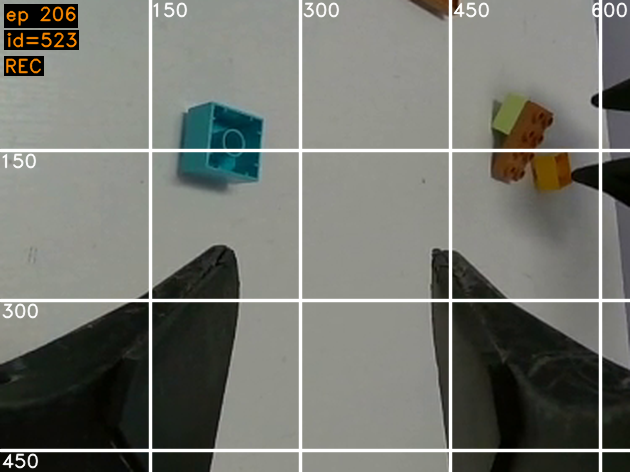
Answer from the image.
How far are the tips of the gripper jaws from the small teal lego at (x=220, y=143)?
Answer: 0.172m
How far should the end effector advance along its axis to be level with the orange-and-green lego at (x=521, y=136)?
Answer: 0.286m
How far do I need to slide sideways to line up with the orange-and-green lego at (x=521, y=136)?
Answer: right by 0.135m
